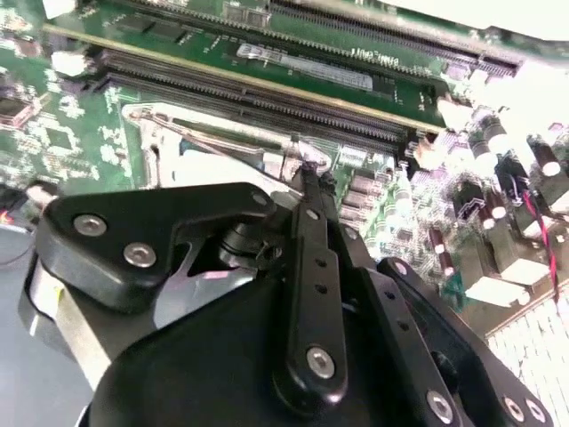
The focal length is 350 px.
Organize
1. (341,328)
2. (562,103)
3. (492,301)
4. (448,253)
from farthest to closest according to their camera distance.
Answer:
(448,253), (492,301), (562,103), (341,328)

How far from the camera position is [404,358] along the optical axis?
71 mm

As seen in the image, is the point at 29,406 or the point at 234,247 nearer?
the point at 234,247

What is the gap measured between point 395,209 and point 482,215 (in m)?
0.040

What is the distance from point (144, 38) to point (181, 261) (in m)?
0.076

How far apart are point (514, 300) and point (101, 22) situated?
21.6 centimetres

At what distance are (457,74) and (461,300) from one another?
149 mm

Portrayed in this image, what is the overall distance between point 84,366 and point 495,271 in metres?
0.177

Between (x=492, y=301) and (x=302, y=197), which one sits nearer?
(x=302, y=197)

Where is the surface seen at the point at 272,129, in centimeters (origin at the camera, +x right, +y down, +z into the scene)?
(-0.5, -3.7, 16.1)

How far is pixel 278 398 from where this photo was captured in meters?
0.060

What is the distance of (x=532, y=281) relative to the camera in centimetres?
16.6

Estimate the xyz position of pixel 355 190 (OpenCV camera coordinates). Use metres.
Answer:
(0.035, -0.010, 0.174)

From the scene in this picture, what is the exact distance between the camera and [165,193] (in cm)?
9.3

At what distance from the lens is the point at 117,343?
65mm

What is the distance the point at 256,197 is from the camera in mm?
116

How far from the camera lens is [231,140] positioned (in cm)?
16.8

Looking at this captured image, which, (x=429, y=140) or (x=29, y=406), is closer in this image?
(x=429, y=140)

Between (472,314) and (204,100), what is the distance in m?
0.193

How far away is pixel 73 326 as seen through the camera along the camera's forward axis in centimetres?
7.0

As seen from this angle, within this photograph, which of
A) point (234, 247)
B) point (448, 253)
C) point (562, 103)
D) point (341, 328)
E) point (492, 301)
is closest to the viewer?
point (341, 328)

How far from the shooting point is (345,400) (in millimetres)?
65

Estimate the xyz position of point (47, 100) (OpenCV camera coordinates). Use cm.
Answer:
(-11.6, -5.5, 17.2)
